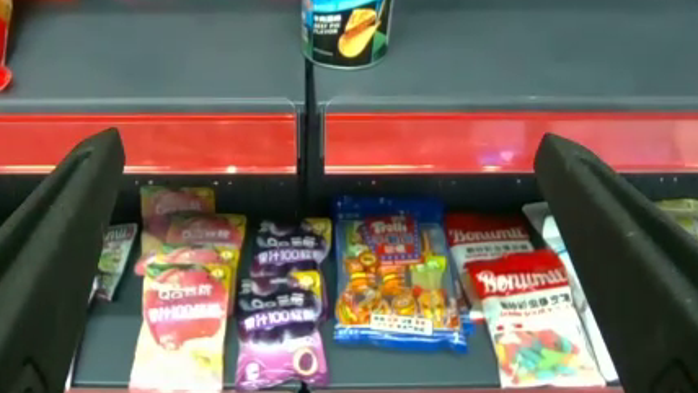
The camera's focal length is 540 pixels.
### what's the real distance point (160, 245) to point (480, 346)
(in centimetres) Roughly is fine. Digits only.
43

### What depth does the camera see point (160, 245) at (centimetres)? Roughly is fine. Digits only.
71

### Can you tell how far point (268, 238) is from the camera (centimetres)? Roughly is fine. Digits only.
75

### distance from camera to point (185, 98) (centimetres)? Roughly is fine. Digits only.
33

